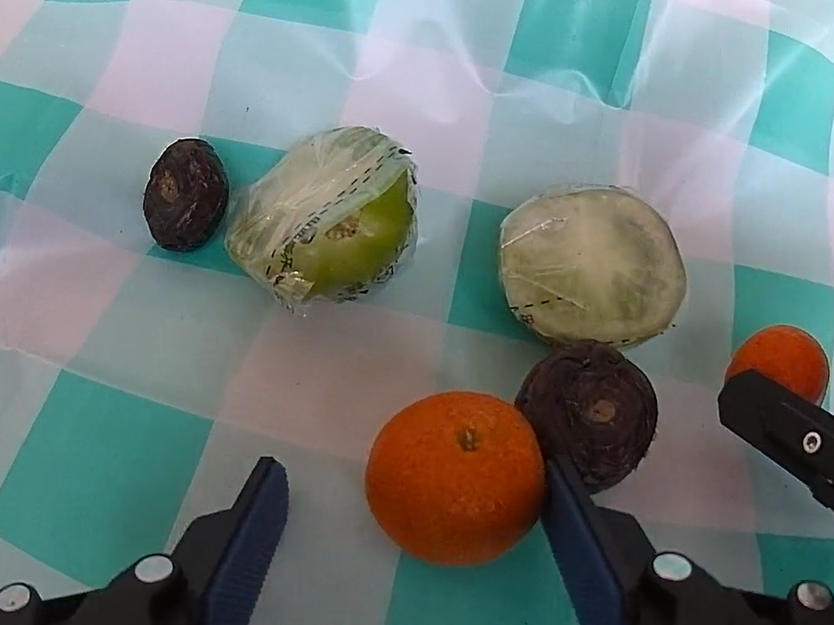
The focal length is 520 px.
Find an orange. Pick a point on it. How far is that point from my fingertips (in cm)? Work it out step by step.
Where the fingertips would meet: pixel (415, 475), depth: about 13.1 cm
Orange: pixel (457, 483), depth: about 10.4 cm
Forward = object depth - fingertip depth = 10.4 - 13.1 = -2.7 cm
Right of the fingertips: about 0.9 cm
Down from the fingertips: about -0.5 cm
Distance = sqrt(forward^2 + right^2 + down^2) = sqrt((-2.7)^2 + 0.9^2 + (-0.5)^2) = 2.9 cm
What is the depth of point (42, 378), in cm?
13.2
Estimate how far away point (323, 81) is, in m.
0.182
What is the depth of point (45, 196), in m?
0.149
